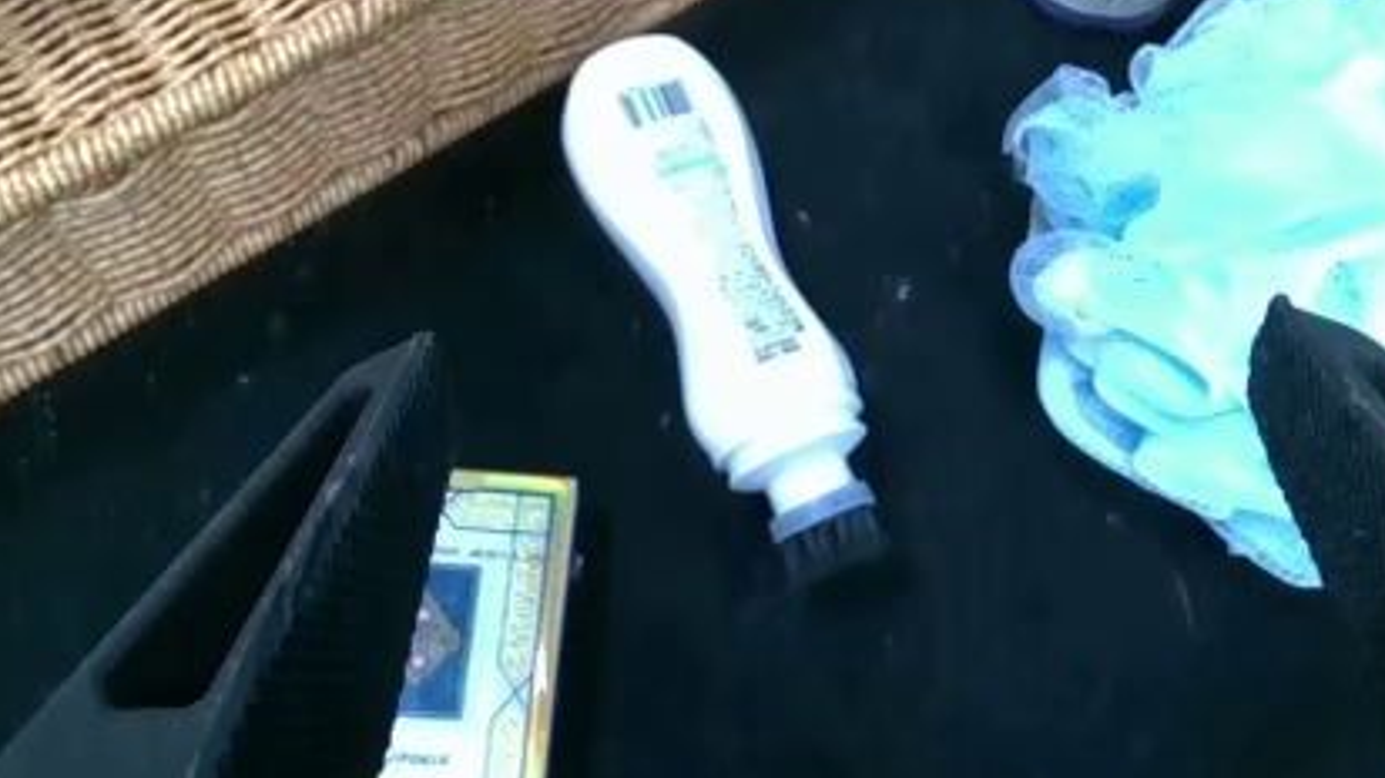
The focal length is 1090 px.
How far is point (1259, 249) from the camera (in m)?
0.229
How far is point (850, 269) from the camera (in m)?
0.311
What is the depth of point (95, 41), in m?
0.291
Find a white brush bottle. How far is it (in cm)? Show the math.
Location: (715, 296)
Opposite edges: (614, 43), (820, 524)
Size in pixels = √((820 - 614)² + (524 - 43)²) = 523 px
Actual size ≈ 13.7 cm
Depth = focal length · actual size / size in pixels = 1090 · 13.7 / 523 = 28.6 cm
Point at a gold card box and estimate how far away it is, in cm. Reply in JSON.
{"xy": [467, 682], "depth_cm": 24.2}
